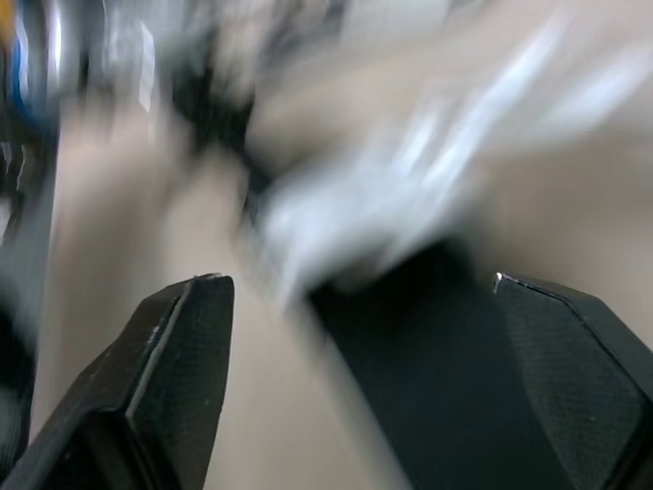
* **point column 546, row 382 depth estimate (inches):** 3
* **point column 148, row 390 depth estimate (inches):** 2
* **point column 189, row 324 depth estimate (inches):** 3
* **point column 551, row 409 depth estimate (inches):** 3
